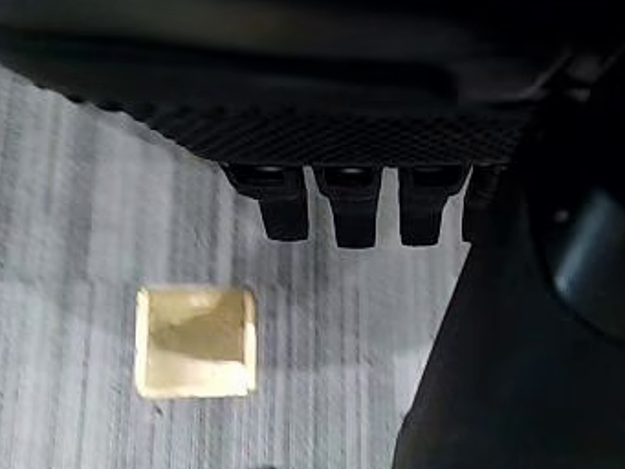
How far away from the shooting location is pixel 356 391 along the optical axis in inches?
24.67

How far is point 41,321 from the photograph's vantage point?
64.8 centimetres

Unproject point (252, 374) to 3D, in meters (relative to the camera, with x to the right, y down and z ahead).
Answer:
(-0.066, 0.158, 0.629)

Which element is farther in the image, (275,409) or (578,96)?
(275,409)

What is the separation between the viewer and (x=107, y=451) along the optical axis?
1.985 feet

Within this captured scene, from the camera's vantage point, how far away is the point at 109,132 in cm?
71.9

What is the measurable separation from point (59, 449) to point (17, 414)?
0.186ft

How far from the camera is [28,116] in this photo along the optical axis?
72.2 centimetres

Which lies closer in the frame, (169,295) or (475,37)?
(475,37)

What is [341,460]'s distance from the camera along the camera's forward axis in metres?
0.60

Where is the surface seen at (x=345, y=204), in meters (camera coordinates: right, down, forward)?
(0.010, -0.008, 0.162)

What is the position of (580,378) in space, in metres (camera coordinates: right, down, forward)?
(0.023, 0.013, 0.045)

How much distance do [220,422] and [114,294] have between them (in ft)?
0.60

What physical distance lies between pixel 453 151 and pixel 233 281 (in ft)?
1.97

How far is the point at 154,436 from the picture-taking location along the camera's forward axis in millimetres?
608

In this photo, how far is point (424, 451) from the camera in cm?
6.0

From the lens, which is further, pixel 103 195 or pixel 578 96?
pixel 103 195

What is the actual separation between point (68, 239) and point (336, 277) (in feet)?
0.98

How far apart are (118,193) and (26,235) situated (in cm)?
10.5

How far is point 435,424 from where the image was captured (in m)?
0.06
